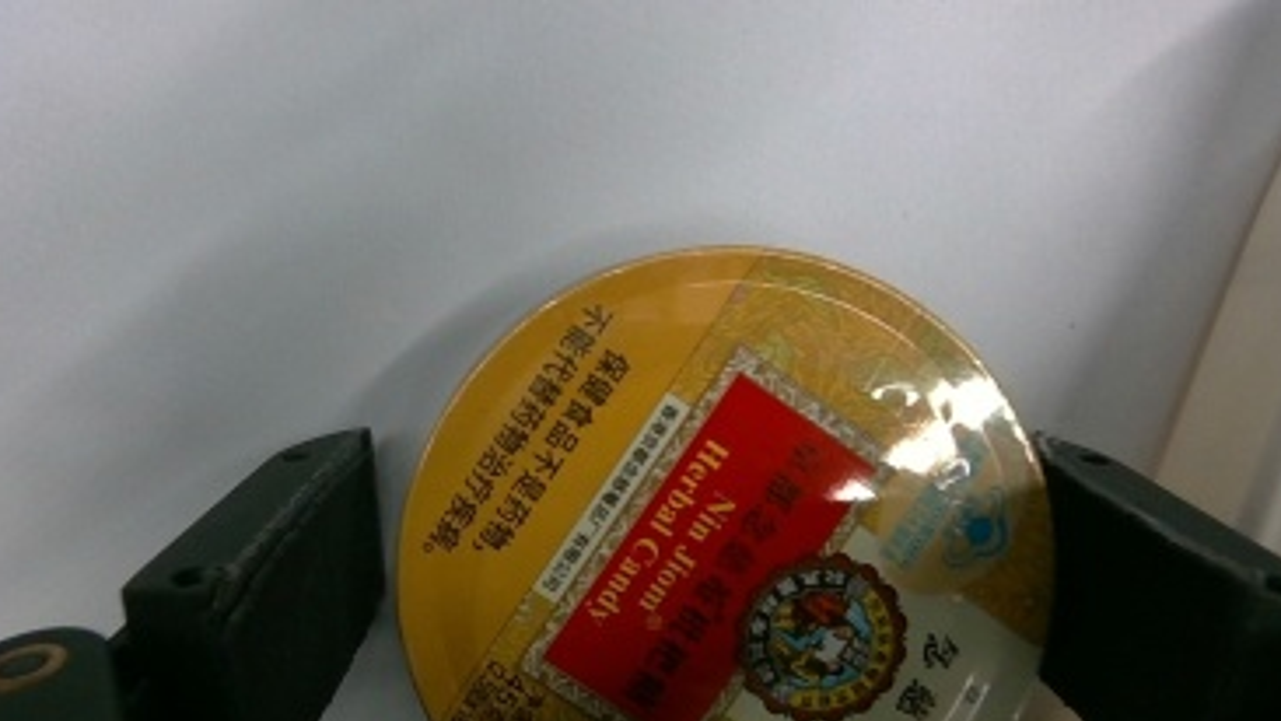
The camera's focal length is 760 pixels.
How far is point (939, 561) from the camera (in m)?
0.079
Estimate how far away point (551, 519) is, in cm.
7.7
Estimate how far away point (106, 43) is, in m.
0.100
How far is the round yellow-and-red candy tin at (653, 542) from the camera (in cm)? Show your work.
Actual size: about 6.7 cm
Opposite edges: (404, 542), (1048, 542)
Size in the image = 1048 - 404 = 644 px
Distance = focal length * actual size / size in the image = 760 * 6.7 / 644 = 7.9 cm
